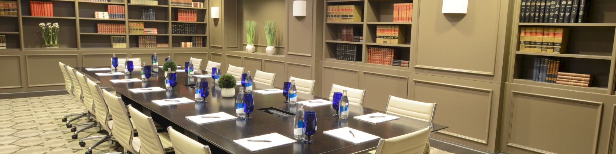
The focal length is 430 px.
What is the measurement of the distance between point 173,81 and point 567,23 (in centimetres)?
346

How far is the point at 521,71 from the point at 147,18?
265 inches

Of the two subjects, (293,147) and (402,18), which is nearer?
(293,147)

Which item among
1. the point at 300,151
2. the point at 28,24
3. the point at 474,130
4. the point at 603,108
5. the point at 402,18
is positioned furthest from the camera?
the point at 28,24

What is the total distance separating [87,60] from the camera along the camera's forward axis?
306 inches

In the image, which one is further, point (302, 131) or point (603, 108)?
point (603, 108)

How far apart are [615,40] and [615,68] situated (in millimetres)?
218

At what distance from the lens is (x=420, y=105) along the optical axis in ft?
10.4

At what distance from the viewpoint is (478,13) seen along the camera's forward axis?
4.09m

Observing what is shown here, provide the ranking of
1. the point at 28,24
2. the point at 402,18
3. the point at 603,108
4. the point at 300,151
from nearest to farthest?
1. the point at 300,151
2. the point at 603,108
3. the point at 402,18
4. the point at 28,24

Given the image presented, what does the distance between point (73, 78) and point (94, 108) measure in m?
0.80

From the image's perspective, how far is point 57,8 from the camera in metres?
7.65

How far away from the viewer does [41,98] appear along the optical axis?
287 inches

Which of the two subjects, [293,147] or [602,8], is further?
[602,8]

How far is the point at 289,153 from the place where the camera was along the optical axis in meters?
2.08

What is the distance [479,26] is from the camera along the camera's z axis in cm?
410

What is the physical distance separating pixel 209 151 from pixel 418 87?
3368 mm

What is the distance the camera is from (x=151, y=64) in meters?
8.09

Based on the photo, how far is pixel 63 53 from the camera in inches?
297

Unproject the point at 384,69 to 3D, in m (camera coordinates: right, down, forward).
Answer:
(0.94, -0.10, 5.30)

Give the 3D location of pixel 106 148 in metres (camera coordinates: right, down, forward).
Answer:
(-2.02, 0.72, 4.39)

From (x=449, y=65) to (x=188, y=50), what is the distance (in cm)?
591

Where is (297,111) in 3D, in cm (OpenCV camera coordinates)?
(-5, 18, 230)
